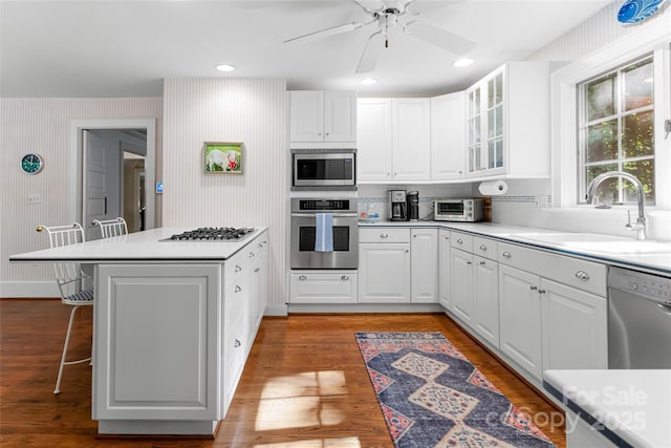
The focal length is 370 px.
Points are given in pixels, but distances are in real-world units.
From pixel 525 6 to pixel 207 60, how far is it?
100 inches

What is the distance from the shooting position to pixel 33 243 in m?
4.47

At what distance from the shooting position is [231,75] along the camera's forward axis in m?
3.66

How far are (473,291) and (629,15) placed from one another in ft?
6.55

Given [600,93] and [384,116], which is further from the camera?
[384,116]

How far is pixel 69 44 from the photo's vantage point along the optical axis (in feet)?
9.78

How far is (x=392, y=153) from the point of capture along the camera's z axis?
13.3 ft

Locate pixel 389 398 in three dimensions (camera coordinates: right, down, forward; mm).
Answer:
(314, 1012, 2129)

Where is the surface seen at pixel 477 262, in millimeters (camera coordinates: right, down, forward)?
(1113, 304, 2867)

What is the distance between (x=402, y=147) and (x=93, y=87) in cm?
347

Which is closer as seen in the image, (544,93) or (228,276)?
(228,276)

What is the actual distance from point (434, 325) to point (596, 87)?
235cm

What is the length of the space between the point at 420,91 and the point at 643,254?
3128mm

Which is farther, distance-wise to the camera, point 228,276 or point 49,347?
point 49,347

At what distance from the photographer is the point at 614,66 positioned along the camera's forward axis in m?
2.46

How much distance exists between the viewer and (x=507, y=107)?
299 cm

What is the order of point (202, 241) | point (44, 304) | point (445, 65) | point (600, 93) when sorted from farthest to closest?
point (44, 304) > point (445, 65) > point (600, 93) > point (202, 241)

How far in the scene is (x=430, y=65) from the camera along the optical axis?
343cm

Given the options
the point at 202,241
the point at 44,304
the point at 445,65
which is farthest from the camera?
the point at 44,304

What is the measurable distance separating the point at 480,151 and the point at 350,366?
230cm

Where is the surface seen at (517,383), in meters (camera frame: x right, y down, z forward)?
(1.15, 1.00, 2.31)

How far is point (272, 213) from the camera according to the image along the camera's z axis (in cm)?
379

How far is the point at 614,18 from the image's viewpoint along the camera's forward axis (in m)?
2.37
